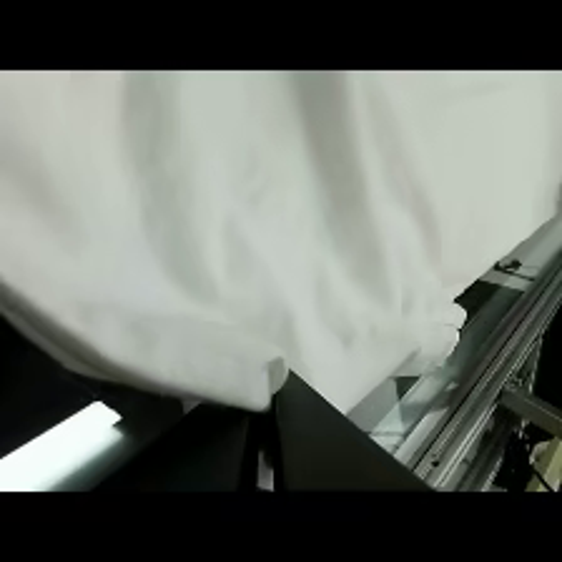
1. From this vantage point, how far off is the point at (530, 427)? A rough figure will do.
~0.76 m.
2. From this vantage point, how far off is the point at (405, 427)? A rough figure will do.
~0.42 m.
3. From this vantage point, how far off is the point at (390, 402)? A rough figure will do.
~0.38 m.
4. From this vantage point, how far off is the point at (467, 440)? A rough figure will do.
~0.51 m.
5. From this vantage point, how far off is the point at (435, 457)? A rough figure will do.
~0.48 m.
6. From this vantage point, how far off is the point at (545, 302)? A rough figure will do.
~0.68 m.
